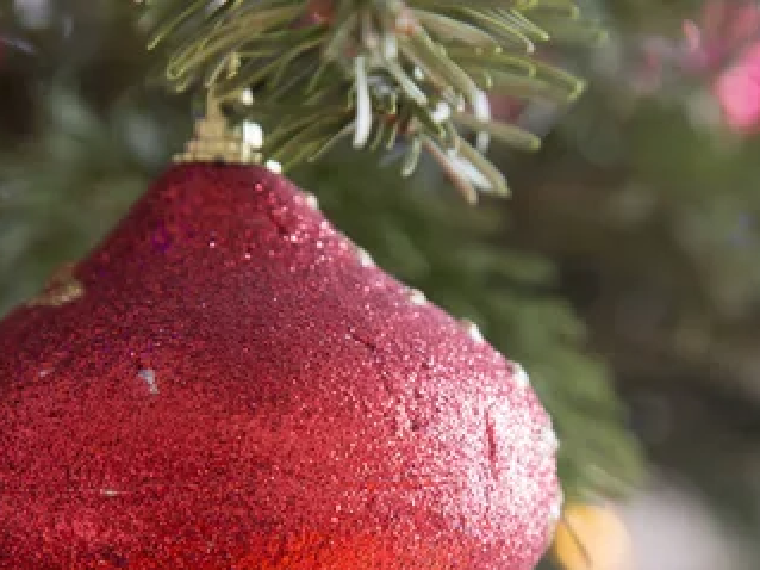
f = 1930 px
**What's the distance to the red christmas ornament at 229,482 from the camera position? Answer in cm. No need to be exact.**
21

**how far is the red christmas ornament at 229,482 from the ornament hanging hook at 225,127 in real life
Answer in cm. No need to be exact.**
5

